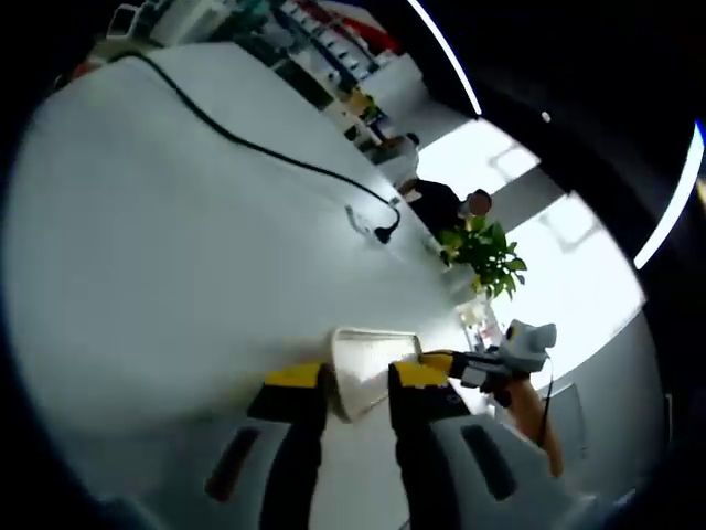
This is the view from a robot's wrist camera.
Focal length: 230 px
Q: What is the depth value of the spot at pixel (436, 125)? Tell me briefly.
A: The range from the camera to the spot at pixel (436, 125) is 383.2 cm.
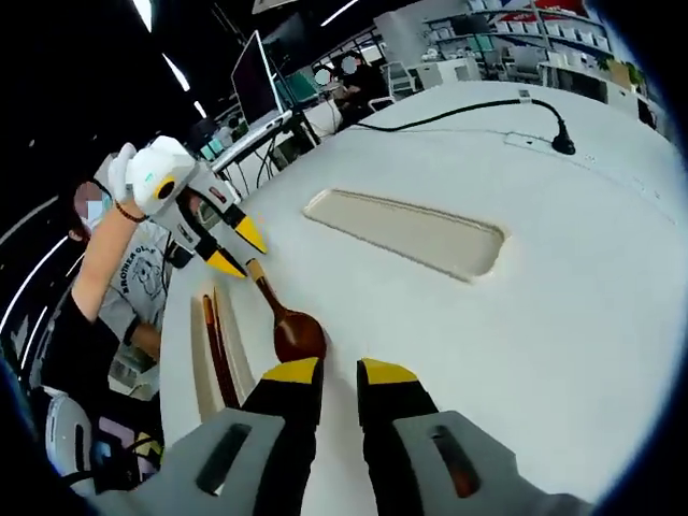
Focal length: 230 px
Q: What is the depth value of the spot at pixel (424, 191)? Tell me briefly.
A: The range from the camera to the spot at pixel (424, 191) is 22.1 cm.
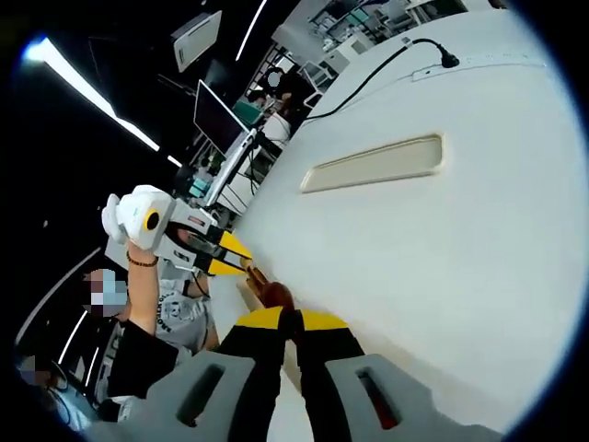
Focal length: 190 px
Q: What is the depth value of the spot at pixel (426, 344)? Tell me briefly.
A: The range from the camera to the spot at pixel (426, 344) is 7.8 cm.
